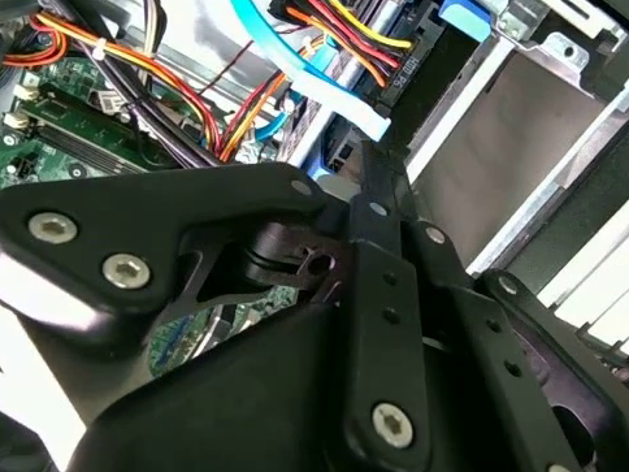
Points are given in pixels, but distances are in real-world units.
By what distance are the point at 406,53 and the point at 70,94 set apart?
0.780 ft

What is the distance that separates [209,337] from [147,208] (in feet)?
0.817

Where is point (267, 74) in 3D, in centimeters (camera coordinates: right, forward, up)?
(-3.0, 32.3, 10.2)

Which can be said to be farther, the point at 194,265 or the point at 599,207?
the point at 599,207

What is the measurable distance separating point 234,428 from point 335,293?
38 millimetres

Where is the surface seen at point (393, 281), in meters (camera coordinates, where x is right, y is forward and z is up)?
(0.015, 0.096, -0.008)

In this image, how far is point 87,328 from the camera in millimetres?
70

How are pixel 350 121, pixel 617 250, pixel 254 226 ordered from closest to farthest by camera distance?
1. pixel 254 226
2. pixel 350 121
3. pixel 617 250

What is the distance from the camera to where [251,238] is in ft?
0.351

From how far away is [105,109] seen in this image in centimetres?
30.0

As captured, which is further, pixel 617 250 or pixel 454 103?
pixel 617 250

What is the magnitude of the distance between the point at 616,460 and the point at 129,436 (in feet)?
0.259

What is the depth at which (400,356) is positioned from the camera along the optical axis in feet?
0.253

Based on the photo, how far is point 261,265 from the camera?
0.365 feet

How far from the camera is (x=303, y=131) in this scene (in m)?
0.214

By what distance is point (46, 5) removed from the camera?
0.844 feet

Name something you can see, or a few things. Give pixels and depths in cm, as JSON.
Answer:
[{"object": "black plug", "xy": [412, 53], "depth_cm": 16.1}]

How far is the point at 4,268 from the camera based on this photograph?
6.9 centimetres
